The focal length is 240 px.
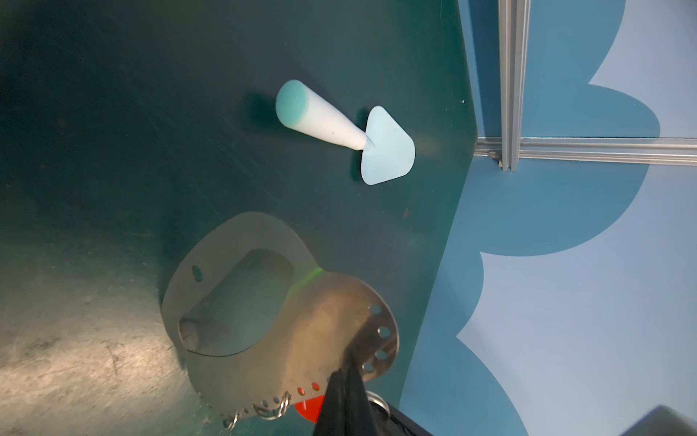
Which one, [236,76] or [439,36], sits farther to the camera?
[439,36]

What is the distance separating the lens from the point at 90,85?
0.333 feet

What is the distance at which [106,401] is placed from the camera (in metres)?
0.130

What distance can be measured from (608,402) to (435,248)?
1.343ft

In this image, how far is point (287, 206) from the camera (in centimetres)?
19.5

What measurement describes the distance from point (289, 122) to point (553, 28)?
1.459ft

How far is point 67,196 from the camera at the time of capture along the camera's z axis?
10.3 cm

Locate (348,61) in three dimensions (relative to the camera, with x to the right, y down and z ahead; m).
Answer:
(0.005, -0.143, 0.211)

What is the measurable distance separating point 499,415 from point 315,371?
2.053 ft

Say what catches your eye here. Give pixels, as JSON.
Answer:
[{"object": "keyring", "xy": [301, 331]}, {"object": "small rings", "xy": [271, 410]}]

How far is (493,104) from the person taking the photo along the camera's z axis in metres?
0.501

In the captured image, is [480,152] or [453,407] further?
[480,152]

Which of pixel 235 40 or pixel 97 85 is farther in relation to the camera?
pixel 235 40

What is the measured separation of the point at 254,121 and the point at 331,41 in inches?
3.72

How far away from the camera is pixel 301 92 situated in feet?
0.470

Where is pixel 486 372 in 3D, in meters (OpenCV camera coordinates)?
(0.326, 0.280, 0.553)

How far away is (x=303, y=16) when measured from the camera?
16.8 centimetres

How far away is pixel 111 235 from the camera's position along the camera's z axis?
0.117 meters
